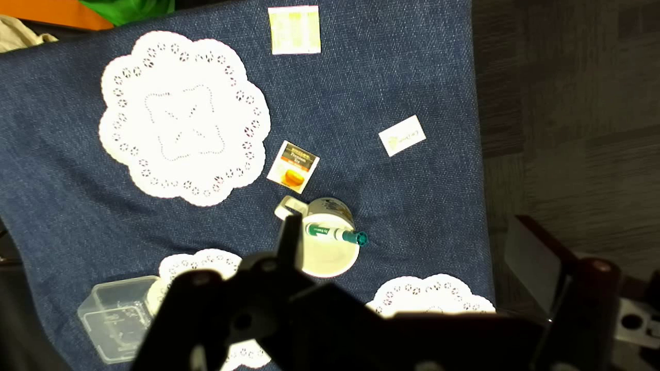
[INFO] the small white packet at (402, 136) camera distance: 547 mm.
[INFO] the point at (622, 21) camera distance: 1216 mm.
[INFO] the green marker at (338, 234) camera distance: 507 mm.
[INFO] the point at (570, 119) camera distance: 1332 mm.
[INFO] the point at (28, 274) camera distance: 672 mm.
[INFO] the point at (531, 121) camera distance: 1341 mm.
